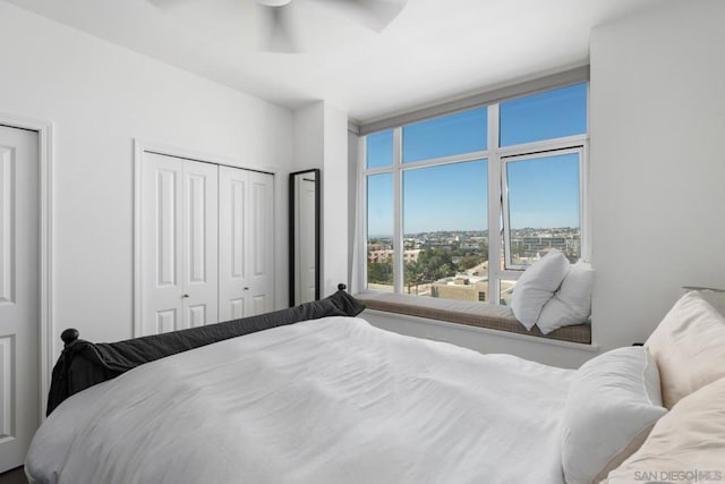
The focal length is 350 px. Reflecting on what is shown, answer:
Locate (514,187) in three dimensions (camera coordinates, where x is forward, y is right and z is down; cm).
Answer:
(314, 136, -48)

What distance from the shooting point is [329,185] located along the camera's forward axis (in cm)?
341

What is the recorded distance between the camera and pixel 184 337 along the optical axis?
5.43 feet

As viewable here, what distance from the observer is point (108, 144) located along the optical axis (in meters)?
2.31

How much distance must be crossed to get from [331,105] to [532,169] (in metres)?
1.94

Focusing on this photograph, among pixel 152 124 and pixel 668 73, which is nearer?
pixel 668 73

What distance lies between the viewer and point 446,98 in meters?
3.24

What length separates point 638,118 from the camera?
2072 mm

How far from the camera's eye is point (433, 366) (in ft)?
4.97

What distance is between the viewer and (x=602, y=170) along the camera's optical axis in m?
2.18

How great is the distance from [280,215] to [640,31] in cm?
299

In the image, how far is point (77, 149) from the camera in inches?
85.5

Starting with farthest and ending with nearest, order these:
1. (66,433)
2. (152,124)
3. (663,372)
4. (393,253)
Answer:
(393,253), (152,124), (66,433), (663,372)

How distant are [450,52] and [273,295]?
2554 millimetres

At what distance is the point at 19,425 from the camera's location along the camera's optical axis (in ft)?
6.57

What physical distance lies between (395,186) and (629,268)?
2236 mm

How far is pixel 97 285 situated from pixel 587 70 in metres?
3.70

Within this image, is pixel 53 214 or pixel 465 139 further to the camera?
pixel 465 139

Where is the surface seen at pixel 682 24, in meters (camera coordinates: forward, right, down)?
(1.96, 1.78, -1.21)

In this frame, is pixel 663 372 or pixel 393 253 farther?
pixel 393 253

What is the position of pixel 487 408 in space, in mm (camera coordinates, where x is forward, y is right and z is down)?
(1132, 402, 534)

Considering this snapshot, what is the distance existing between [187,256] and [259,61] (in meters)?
1.59

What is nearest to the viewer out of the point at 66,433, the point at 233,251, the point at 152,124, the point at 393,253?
the point at 66,433
